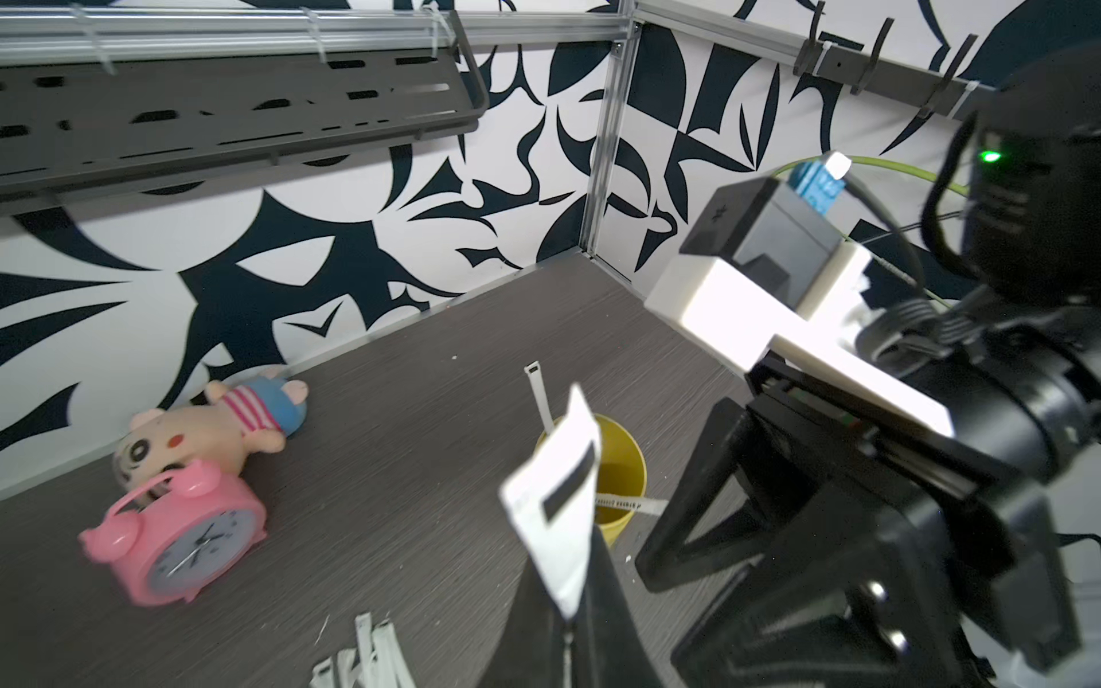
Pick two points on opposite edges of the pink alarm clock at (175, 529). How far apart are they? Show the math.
Physical size ~ 12.1 cm
Opposite edges: (138, 486), (216, 577)
Size in pixels = sqrt((216 - 138)**2 + (577 - 486)**2) = 120 px
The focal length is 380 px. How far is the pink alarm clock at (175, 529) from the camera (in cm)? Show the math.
Distance = focal length * physical size / size in pixels = 380 * 12.1 / 120 = 38.3 cm
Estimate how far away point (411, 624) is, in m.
0.40
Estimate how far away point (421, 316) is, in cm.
71.5
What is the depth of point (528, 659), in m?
0.06
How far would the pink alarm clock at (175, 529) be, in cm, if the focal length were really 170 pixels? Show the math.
Distance = focal length * physical size / size in pixels = 170 * 12.1 / 120 = 17.1 cm
